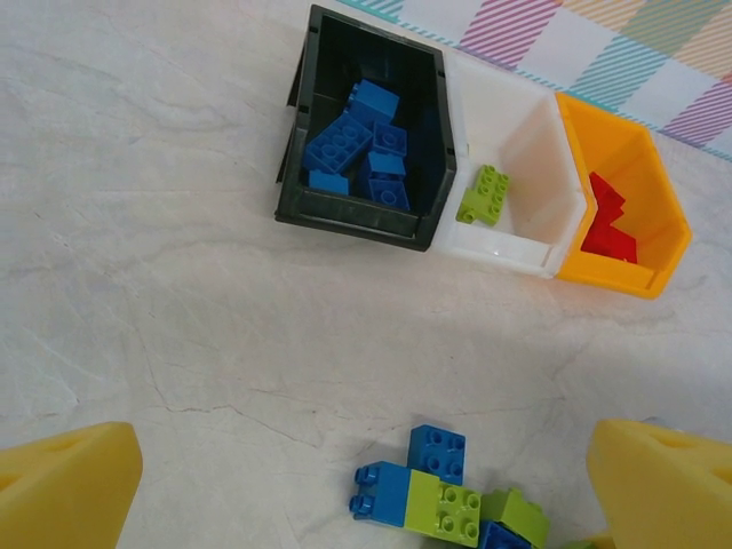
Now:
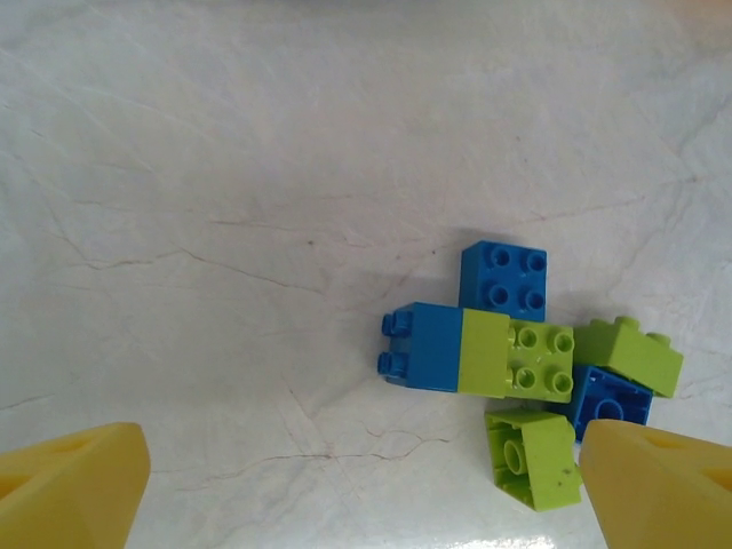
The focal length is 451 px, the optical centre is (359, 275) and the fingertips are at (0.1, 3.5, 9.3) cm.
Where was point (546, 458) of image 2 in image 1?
out of view
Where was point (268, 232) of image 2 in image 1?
[287, 401]
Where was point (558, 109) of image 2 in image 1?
[478, 342]
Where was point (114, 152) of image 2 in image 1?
[198, 334]
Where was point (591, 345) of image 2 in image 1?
[491, 506]
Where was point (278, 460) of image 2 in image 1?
out of view
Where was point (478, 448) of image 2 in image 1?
out of view
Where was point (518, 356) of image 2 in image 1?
[444, 508]
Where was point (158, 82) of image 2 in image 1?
[232, 293]
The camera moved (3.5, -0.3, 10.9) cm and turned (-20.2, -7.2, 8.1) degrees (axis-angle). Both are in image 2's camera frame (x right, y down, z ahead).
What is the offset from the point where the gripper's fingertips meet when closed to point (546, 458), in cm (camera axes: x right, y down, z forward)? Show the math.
In image 1: out of view, so can't triangulate
Depth ≈ 16.8 cm
Right of the camera = (x − centre x) × depth ÷ focal length = (546 − 359) × 16.8 ÷ 451 = 7.0 cm
Down from the camera = (y − centre y) × depth ÷ focal length = (458 − 275) × 16.8 ÷ 451 = 6.8 cm
From the fingertips = (right, down, depth) − fingertips = (7.0, 6.8, 16.8) − (0.1, 3.5, 9.3) = (6.9, 3.3, 7.5) cm
Between the fingers? no
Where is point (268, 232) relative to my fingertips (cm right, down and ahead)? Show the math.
In image 1: (287, 401)
Lens distortion: small
Corrected for the turn = (287, 401) rotated by (20.2, 7.2, -8.1) degrees = (353, 243)
Parallax in x = 353 − 268 = 85 px
Pixels from centre = 353 − 359 = -6 px
Depth = (focal length × move right − pixels from centre × move ahead) ÷ parallax = (451 × 3.5 − (-6) × 10.9) ÷ 85 = (1578.5 − (-65.4)) ÷ 85 = 1643.9 ÷ 85 = 19.3 cm
Right of the camera = (x − centre x) × depth ÷ focal length = (268 − 359) × 19.3 ÷ 451 = -3.9 cm
Down from the camera = (y − centre y) × depth ÷ focal length = (232 − 275) × 19.3 ÷ 451 = -1.8 cm
From the fingertips = (right, down, depth) − fingertips = (-3.9, -1.8, 19.3) − (0.1, 3.5, 9.3) = (-4.0, -5.3, 10.0) cm
Between the fingers? no
